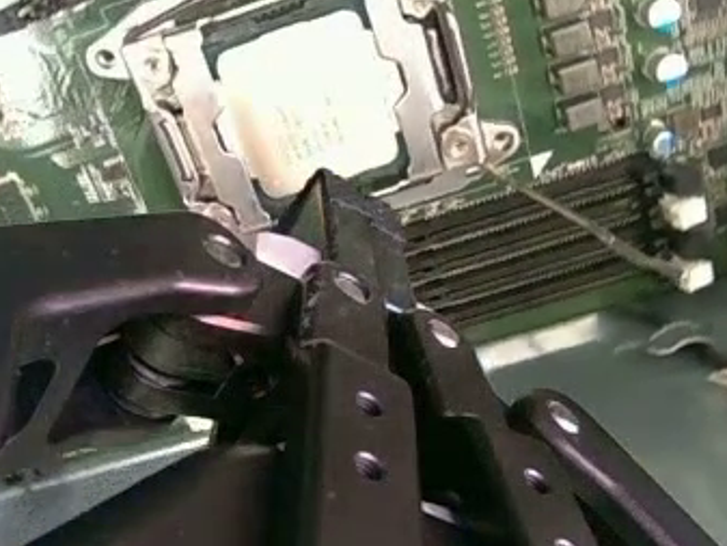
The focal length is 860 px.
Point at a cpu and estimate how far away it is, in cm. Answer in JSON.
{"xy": [307, 108], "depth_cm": 22.5}
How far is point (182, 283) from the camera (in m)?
0.109
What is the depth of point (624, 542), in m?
0.108
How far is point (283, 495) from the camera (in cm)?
8.2
